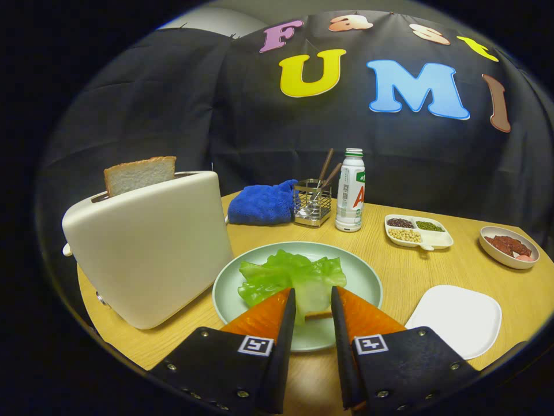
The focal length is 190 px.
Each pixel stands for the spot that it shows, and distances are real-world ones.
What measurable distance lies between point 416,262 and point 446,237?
12.9 cm

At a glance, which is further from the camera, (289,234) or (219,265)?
(289,234)

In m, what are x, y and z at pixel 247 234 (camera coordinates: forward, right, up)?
(0.418, -0.068, -0.068)

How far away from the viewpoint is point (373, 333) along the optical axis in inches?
2.52

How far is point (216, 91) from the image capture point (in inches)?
33.29

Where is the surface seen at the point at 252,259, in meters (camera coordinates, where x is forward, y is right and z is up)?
(0.279, -0.040, -0.088)

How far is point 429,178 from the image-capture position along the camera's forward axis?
45.0cm

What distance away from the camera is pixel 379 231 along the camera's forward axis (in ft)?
1.250

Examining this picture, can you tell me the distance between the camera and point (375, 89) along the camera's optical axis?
0.459 metres

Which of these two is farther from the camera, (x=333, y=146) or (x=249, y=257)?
(x=333, y=146)

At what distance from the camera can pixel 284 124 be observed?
69.5 cm

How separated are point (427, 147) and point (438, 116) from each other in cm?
13.7

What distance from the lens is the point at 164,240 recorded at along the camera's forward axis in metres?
0.174

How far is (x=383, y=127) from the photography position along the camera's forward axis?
0.490 metres

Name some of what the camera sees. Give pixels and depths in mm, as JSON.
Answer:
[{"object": "leafy greens", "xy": [281, 277], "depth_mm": 180}, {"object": "pale green plate", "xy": [365, 274], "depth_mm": 214}, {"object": "round wooden table", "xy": [403, 271], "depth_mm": 234}, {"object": "white bottle", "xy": [350, 199], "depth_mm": 373}, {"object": "white square tray", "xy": [457, 318], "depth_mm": 105}, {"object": "blue cloth", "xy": [261, 203], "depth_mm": 450}]

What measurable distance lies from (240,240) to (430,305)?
0.364 meters

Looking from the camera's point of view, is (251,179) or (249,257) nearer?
(249,257)

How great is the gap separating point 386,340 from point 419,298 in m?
0.198
